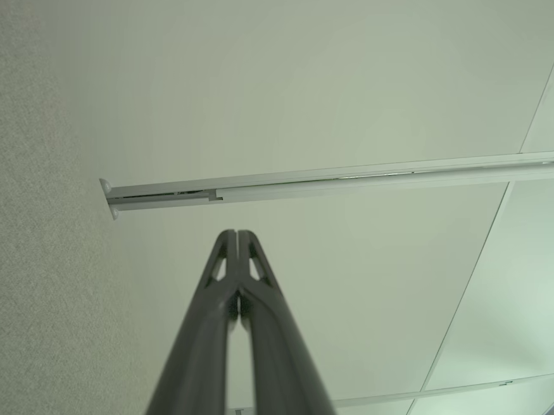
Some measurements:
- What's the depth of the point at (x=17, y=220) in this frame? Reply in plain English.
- About 20.3 cm from the camera.
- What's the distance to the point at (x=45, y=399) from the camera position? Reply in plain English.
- 20.8 cm, roughly.
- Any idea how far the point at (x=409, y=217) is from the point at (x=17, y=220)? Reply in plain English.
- About 90.6 cm apart.
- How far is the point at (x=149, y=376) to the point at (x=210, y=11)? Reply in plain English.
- The distance is about 65.7 cm.
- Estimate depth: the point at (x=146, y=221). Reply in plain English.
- Close to 77.5 cm.
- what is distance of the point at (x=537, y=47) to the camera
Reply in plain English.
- Approximately 73.9 cm.
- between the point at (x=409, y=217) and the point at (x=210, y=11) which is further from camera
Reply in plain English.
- The point at (x=409, y=217) is farther.
